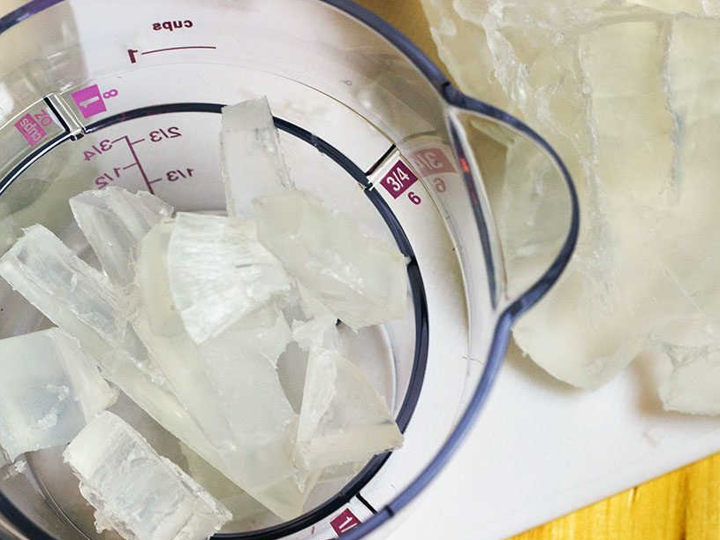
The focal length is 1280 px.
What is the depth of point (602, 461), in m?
0.214
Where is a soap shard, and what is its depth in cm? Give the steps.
Position in the image: (224, 383)
Edge pixels: (142, 242), (299, 513)
Apparent size = sqrt((299 - 142)**2 + (513 - 242)**2) = 313 px
Real size ~ 4.6 cm
Distance = focal length * real size / apparent size = 1280 * 4.6 / 313 = 18.8 cm
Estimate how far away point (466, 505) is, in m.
0.211
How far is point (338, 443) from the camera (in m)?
0.187
